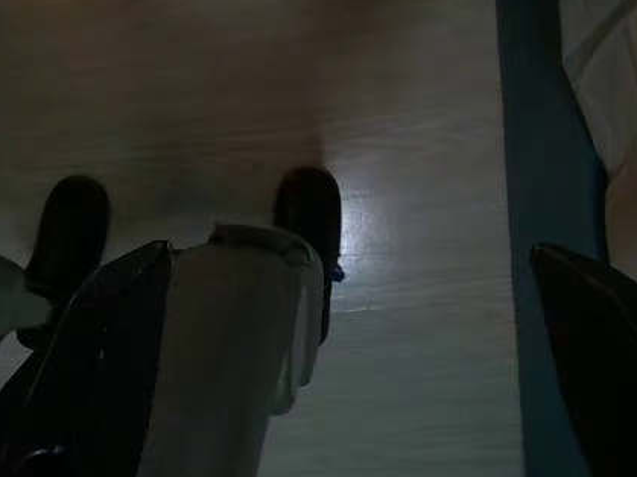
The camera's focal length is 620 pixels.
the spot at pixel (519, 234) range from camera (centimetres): 62.3
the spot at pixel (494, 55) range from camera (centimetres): 59.1
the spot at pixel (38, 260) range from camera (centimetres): 63.3
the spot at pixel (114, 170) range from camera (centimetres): 63.0
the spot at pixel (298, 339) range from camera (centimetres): 32.1
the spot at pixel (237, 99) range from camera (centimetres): 61.1
